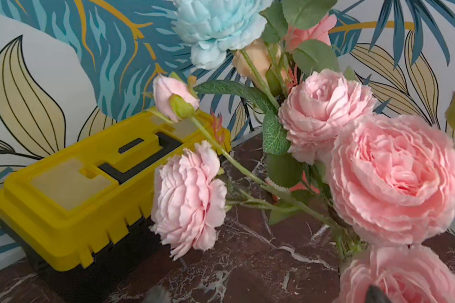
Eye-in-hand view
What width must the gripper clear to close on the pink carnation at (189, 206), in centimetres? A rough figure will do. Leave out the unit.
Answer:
5
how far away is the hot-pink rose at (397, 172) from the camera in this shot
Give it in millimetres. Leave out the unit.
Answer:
162
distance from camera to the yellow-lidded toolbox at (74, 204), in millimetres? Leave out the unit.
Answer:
432
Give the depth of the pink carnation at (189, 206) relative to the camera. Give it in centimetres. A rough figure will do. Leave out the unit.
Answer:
21
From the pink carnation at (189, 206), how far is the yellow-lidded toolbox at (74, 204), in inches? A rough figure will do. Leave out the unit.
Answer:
12
